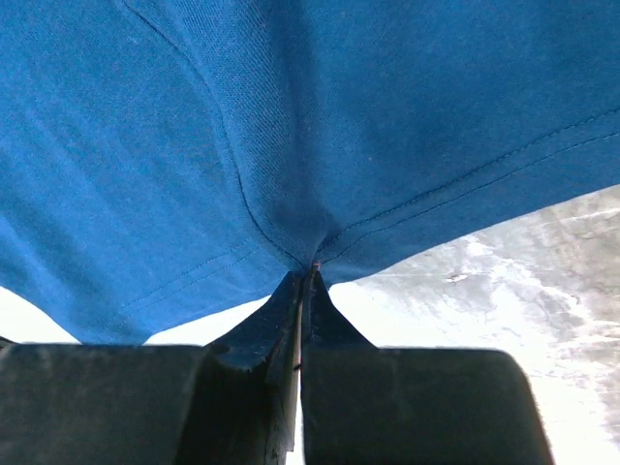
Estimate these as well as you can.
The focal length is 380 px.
I want to know how far pixel [199, 248] is from the camera. [m] Roughly is fine. Format: JSON
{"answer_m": 0.17}

I want to know how far pixel [451, 146] is from the camera. [m] Roughly is fine. Format: JSON
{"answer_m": 0.12}

I want to know how far pixel [300, 127] is from the camera. [m] Roughly is fine. Format: JSON
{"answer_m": 0.12}

I want to know how far pixel [224, 22] is from the camera. [m] Roughly is fine. Format: JSON
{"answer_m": 0.09}

I want to know how far pixel [324, 232] is from the camera. [m] Roughly is fine. Format: JSON
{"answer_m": 0.15}

